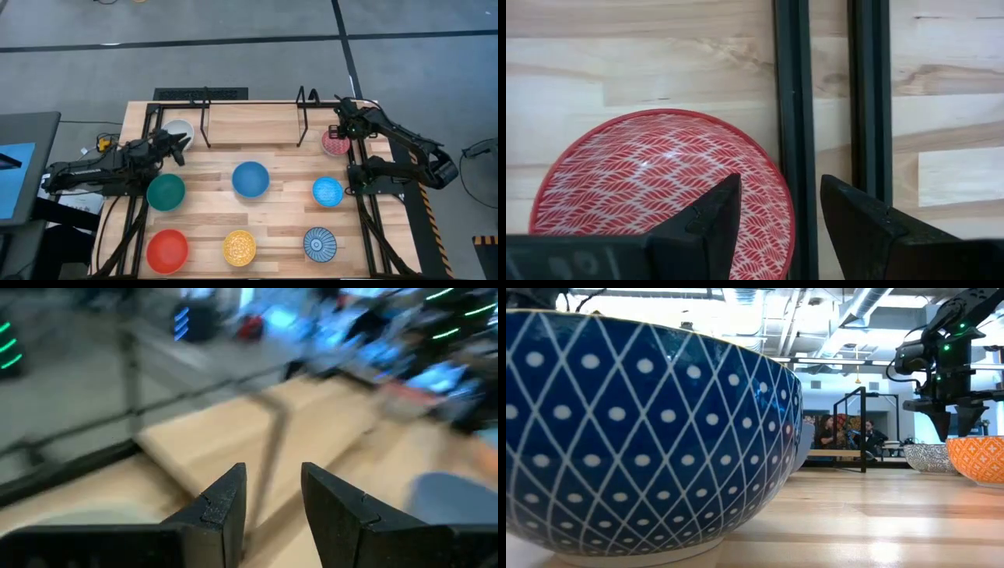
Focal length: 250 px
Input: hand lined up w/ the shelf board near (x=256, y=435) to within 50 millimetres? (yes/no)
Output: No.
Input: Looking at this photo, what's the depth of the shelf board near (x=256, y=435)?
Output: 393 millimetres.
